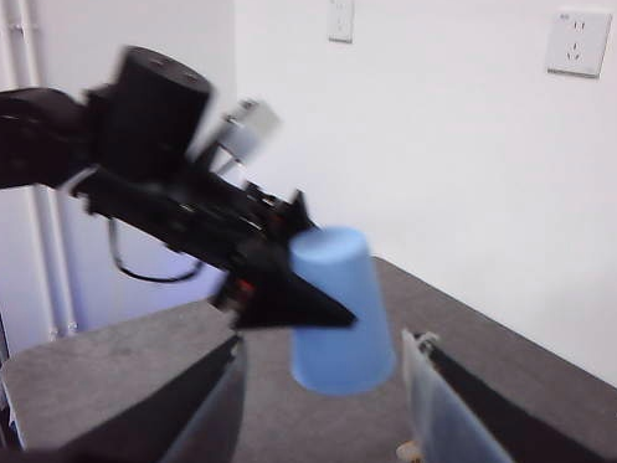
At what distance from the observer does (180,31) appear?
1.377 metres

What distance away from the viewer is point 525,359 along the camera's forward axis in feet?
2.976

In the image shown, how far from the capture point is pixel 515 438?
0.084 meters

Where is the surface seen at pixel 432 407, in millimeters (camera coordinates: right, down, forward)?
(25, 35, 110)

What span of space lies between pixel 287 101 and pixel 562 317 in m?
0.797

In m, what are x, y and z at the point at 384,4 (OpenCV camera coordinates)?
(0.144, -0.431, 1.067)

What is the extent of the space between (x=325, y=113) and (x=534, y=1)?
52.8 cm

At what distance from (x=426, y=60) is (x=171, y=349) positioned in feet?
2.192

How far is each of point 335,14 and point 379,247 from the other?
499 millimetres

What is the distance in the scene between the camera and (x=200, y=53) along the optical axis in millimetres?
1413

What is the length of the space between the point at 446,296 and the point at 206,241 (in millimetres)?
783

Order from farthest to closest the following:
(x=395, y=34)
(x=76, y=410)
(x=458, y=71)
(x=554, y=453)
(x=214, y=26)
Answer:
(x=214, y=26), (x=395, y=34), (x=458, y=71), (x=76, y=410), (x=554, y=453)

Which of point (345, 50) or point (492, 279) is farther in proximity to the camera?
point (345, 50)

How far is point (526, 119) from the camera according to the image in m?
0.871

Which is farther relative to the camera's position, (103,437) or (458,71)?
(458,71)

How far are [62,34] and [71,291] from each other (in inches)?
24.44

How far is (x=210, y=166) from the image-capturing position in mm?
404

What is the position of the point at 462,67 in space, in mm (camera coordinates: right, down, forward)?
(263, -280, 950)

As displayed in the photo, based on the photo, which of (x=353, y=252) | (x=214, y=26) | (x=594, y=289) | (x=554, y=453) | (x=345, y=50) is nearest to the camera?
(x=554, y=453)

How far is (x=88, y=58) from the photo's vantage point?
4.321 feet

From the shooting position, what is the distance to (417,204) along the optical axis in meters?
1.098

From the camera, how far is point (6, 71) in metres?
1.246

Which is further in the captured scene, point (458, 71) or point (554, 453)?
point (458, 71)
